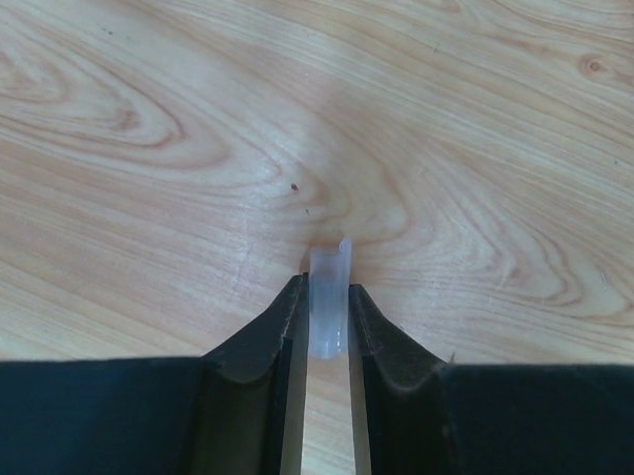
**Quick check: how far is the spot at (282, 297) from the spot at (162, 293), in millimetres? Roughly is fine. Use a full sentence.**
Measured point to point, the spot at (282, 297) and the spot at (162, 293) are 61 mm apart.

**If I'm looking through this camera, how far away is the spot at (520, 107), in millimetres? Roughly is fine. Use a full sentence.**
The distance between the lens and the spot at (520, 107) is 135 mm.

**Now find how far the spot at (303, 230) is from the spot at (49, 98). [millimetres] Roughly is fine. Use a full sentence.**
The direct distance between the spot at (49, 98) and the spot at (303, 230) works out to 99 mm.

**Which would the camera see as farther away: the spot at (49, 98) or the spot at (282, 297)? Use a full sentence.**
Checking the spot at (49, 98) against the spot at (282, 297), the farther from the camera turns out to be the spot at (49, 98).

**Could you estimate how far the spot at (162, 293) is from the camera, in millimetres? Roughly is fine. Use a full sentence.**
Relative to the camera, the spot at (162, 293) sits at a depth of 159 mm.

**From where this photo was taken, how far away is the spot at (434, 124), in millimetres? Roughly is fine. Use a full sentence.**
Seen from the camera, the spot at (434, 124) lies at a depth of 138 mm.

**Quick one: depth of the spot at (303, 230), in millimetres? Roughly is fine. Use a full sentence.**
The spot at (303, 230) sits 150 mm from the camera.

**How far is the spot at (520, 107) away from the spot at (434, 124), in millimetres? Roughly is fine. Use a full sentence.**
As the crow flies, the spot at (520, 107) to the spot at (434, 124) is 29 mm.

